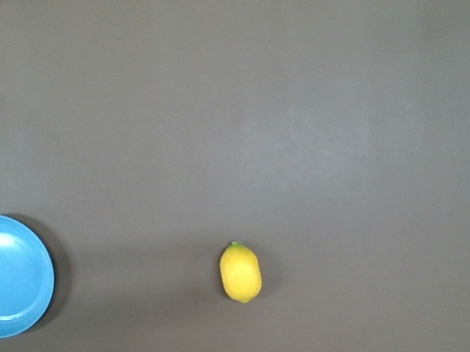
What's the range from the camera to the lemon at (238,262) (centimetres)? It's roughly 55.4 centimetres from the lens.
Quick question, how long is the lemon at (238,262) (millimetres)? Approximately 91 millimetres.
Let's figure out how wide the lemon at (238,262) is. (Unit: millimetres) 54 millimetres or so.
